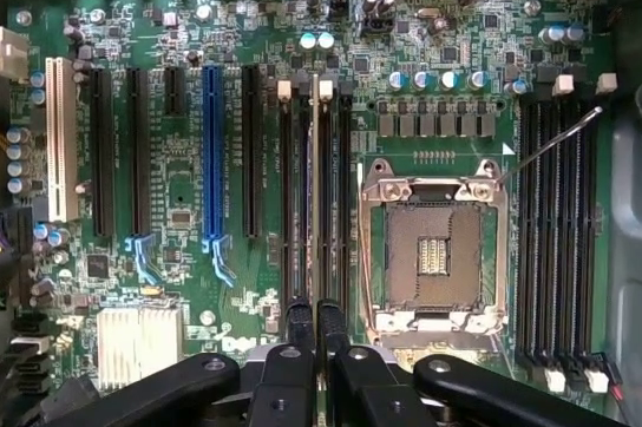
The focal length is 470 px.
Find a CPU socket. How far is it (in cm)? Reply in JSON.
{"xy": [433, 256], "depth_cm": 24.4}
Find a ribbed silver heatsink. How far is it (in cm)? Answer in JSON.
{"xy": [138, 346], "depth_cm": 24.9}
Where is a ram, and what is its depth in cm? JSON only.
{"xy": [316, 184], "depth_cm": 24.2}
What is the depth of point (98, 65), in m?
0.252
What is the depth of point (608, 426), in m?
0.078
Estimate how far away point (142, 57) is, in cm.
25.1
